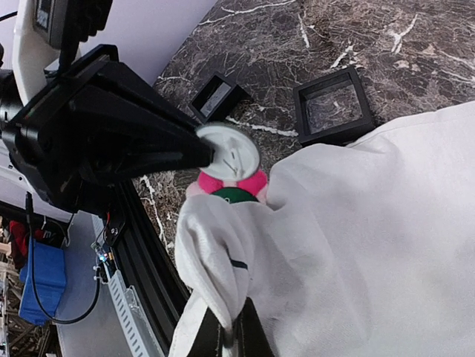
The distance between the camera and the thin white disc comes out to 13.4 centimetres.
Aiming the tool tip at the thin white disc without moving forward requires 0.2 centimetres to the right and 3.9 centimetres up.
